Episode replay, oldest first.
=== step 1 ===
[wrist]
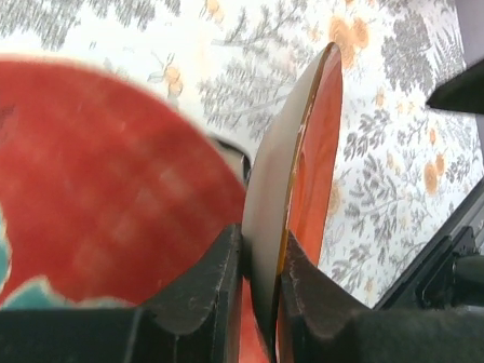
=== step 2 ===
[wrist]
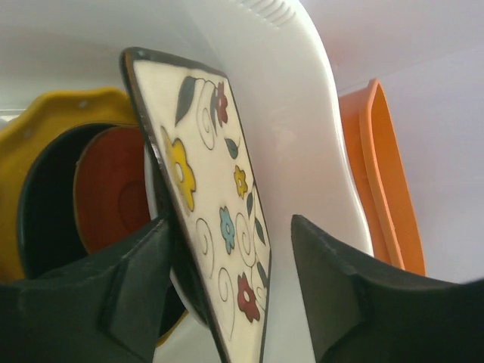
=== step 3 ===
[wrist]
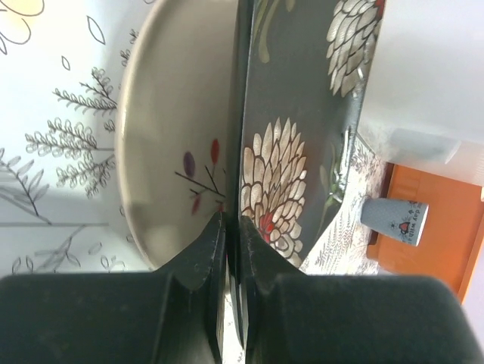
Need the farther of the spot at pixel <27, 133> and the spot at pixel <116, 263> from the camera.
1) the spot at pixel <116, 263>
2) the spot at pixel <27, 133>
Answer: 1
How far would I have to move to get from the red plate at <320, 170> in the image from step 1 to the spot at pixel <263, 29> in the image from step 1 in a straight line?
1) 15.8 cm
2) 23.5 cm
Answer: 1
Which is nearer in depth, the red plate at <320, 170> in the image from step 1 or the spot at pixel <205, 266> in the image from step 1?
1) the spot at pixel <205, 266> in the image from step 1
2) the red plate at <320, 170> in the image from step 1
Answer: 1
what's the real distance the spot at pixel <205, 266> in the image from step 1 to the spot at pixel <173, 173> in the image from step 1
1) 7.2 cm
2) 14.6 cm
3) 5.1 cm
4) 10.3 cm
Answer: 4
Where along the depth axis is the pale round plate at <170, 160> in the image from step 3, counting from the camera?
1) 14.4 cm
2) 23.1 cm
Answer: 1
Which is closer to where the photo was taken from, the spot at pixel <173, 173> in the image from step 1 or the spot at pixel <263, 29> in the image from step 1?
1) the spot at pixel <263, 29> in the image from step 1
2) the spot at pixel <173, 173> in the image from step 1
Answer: 2
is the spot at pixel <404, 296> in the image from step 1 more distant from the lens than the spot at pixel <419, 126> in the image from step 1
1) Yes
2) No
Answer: 2
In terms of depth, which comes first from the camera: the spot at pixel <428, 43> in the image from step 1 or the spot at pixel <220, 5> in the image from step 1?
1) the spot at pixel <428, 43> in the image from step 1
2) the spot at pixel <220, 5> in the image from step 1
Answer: 2
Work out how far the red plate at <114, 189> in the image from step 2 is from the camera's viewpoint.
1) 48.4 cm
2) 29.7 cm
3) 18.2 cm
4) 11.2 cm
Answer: 3
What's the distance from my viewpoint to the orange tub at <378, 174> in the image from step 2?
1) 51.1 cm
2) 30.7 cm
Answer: 2
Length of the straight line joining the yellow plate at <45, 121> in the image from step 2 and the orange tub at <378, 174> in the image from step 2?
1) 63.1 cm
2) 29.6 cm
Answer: 2
